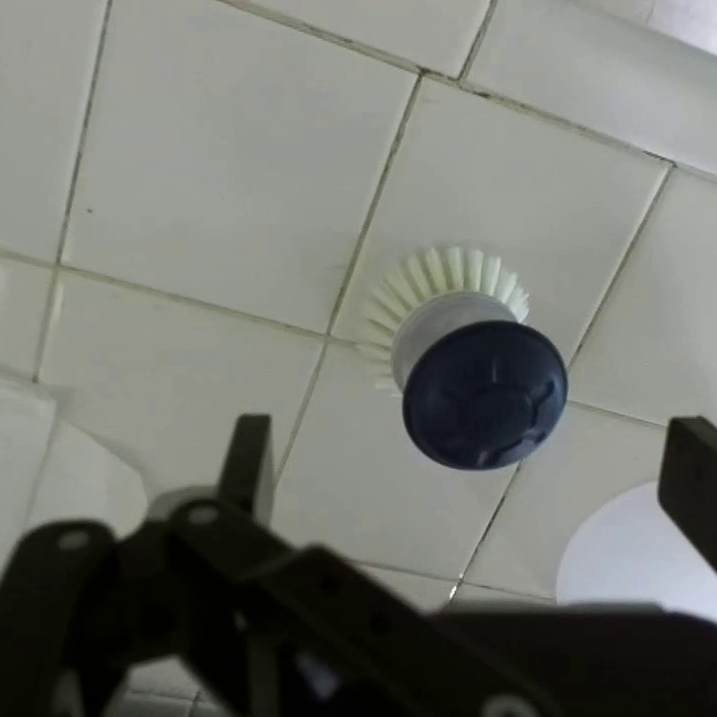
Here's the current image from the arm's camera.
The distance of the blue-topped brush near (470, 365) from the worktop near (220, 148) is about 12.3 cm.
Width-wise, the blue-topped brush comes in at 4.7 cm.
